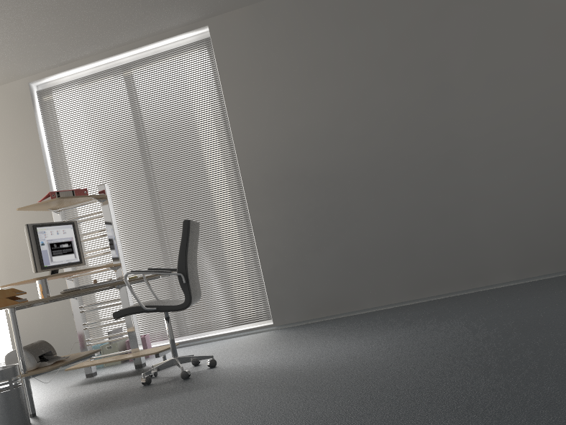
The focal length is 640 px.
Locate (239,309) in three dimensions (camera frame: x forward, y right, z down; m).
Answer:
(6.04, -0.41, 0.92)

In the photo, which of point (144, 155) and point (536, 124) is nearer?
point (536, 124)

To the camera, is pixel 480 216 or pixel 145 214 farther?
pixel 145 214

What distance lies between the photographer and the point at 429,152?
556 cm

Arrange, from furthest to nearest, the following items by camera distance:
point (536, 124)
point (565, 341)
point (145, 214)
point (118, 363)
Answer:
point (145, 214)
point (118, 363)
point (536, 124)
point (565, 341)

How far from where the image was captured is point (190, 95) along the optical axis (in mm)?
6165

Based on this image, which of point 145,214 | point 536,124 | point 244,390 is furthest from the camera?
point 145,214

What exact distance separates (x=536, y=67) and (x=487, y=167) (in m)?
0.91

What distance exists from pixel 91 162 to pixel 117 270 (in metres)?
1.57

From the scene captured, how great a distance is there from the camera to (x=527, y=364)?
108 inches

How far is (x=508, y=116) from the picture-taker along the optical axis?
5410mm

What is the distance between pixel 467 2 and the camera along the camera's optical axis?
216 inches

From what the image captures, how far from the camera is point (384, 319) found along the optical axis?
4.99m

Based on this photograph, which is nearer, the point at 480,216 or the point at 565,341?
the point at 565,341

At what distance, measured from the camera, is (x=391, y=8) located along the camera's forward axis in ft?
18.5

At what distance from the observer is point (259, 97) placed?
19.4ft

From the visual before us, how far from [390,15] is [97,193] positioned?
329 cm

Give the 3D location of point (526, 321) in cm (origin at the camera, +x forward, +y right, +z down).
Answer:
(366, 140, 63)

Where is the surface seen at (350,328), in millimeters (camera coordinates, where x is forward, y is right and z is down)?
(4884, 518, 894)

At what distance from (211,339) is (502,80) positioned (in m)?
3.48

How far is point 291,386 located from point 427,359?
0.71 metres

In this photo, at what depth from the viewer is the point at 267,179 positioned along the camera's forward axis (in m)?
5.90

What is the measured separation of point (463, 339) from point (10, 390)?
267cm
